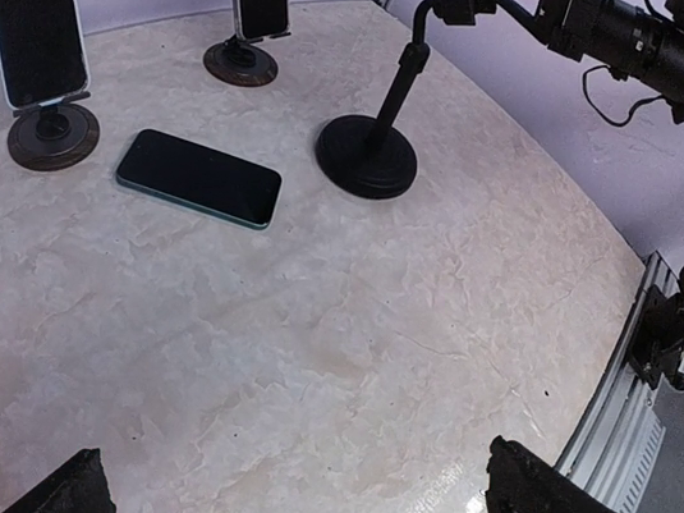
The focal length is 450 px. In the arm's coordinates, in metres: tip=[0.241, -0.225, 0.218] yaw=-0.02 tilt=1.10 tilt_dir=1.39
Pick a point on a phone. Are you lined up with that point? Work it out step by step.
Phone: pixel (182, 172)
Spot straight below the gripper: (204, 512)
Gap right in the picture ≈ -0.046 m
Gap up in the picture ≈ 0.279 m
Picture right, in the arm's axes = (cos(yaw), sin(yaw)) = (cos(-0.02), sin(-0.02)) = (1.000, -0.020)
Picture up, in the arm's axes = (-sin(yaw), cos(yaw)) = (0.020, 1.000)
Move = gap right × picture right + gap up × picture up = -0.046 × (1.000, -0.020) + 0.279 × (0.020, 1.000) = (-0.040, 0.280) m
New position = tip + move = (0.241, -0.225) + (-0.040, 0.280) = (0.201, 0.055) m
Distance to move = √((-0.040)² + 0.280²) = 0.283 m
Lined up (within 0.02 m)? 0.283 ≥ 0.02, so no
